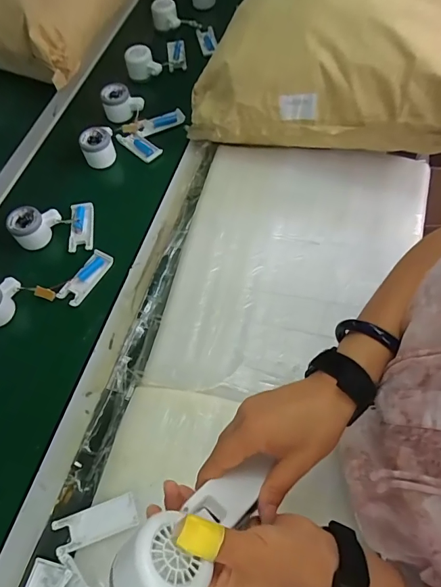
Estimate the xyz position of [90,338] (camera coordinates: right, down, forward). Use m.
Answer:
(-0.206, 0.071, 0.617)

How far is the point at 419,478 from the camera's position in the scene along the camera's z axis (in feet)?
0.877

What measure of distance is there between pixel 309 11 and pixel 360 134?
0.630ft

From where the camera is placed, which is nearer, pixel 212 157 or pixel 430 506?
pixel 430 506

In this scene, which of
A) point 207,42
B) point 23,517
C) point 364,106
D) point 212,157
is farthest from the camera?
point 207,42

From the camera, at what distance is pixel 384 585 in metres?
0.273

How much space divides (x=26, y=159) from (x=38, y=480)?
25.84 inches

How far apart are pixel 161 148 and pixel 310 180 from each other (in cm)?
29.0

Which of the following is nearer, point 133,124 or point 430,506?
point 430,506

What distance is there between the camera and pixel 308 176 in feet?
2.449

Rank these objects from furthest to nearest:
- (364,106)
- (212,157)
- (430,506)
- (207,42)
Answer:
(207,42) → (212,157) → (364,106) → (430,506)

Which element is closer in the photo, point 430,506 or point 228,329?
point 430,506

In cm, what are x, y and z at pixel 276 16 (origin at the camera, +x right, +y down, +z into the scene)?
(8.4, -41.2, 62.2)

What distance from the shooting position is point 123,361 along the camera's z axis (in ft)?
1.907

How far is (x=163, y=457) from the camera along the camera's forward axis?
0.500 meters

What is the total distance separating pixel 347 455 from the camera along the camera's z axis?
1.444 feet

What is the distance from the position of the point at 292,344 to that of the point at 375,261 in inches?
7.82

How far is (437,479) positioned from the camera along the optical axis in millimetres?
254

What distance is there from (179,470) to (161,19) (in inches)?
38.62

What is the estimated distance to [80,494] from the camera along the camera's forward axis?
48.8 cm

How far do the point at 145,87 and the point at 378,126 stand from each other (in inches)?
20.54

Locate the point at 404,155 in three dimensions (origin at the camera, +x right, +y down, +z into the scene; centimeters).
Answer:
(32.7, -24.6, 73.3)

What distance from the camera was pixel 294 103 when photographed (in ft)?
2.188
